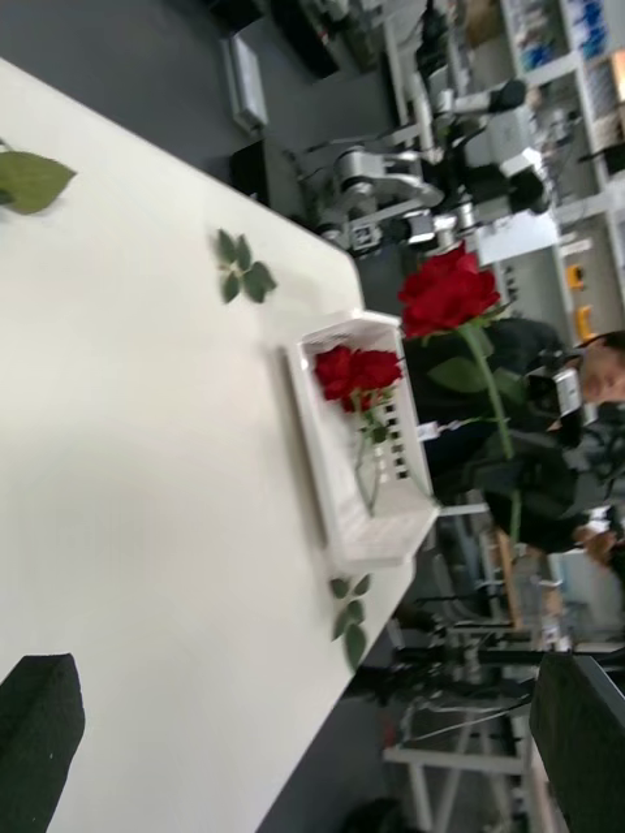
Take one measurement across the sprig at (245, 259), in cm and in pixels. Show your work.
Real size ≈ 8.9 cm
Opposite edges: (243, 236), (250, 299)
Size in the image = √((250 − 243)² + (299 − 236)²) = 63 px
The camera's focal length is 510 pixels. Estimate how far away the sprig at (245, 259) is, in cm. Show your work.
Distance = focal length × real size ÷ size in the image = 510 × 8.9 ÷ 63 = 72.0 cm
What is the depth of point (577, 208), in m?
4.366
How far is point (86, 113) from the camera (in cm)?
47.7
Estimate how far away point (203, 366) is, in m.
0.570
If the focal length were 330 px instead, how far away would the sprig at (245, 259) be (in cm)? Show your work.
Distance = focal length × real size ÷ size in the image = 330 × 8.9 ÷ 63 = 46.6 cm
